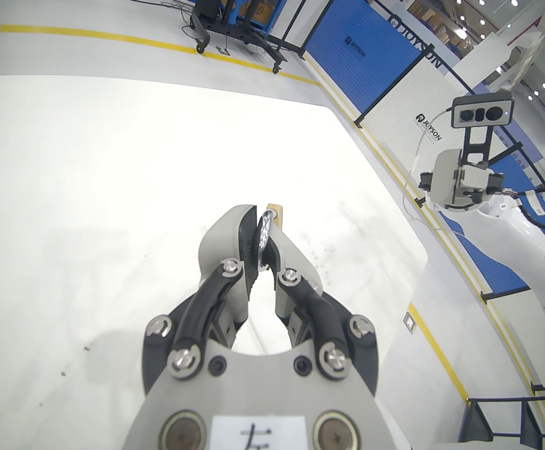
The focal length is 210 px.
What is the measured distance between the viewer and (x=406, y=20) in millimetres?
2745

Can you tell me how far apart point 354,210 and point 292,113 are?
29.6 cm

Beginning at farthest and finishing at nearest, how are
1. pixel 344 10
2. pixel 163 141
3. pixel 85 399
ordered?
pixel 344 10
pixel 163 141
pixel 85 399

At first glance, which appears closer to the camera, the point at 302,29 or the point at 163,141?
the point at 163,141

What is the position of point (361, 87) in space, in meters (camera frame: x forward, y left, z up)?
(2.685, -1.317, 1.887)

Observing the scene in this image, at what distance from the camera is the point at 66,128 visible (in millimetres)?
222

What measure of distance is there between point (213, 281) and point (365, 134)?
345.1cm

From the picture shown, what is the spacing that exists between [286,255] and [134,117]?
1.014 feet

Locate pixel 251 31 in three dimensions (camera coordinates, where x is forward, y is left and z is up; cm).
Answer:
(204.0, 14.6, 204.8)

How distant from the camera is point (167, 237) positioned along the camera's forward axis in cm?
23.5

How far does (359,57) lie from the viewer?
2.552m

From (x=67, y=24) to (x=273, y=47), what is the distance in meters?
2.165

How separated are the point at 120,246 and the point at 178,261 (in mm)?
60

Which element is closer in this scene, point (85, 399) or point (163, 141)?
point (85, 399)

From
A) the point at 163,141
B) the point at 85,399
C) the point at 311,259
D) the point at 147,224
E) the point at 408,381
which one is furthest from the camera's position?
the point at 408,381

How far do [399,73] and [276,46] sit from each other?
1591 mm

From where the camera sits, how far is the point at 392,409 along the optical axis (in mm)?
1108

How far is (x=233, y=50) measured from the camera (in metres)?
2.040

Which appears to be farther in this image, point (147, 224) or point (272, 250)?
point (147, 224)

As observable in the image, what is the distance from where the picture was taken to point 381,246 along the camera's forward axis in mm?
488

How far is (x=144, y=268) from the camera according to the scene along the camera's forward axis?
21.0cm

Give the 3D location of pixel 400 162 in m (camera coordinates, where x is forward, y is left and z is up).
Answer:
(2.726, -1.862, 0.875)

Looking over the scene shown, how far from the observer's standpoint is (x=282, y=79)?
234.7cm
